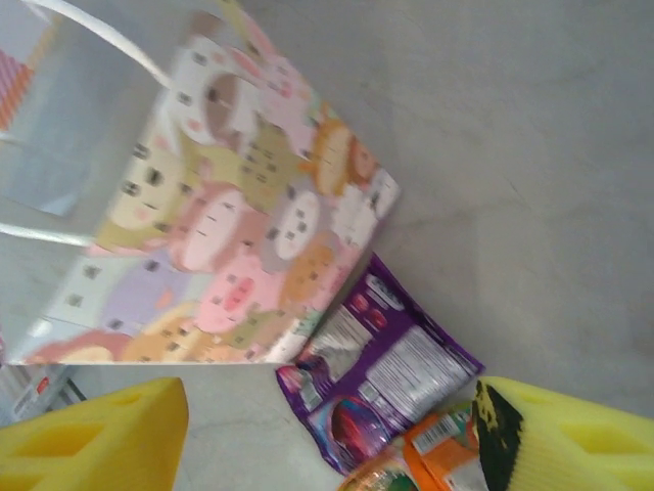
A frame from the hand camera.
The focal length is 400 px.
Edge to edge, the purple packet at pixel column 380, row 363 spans 15 centimetres.
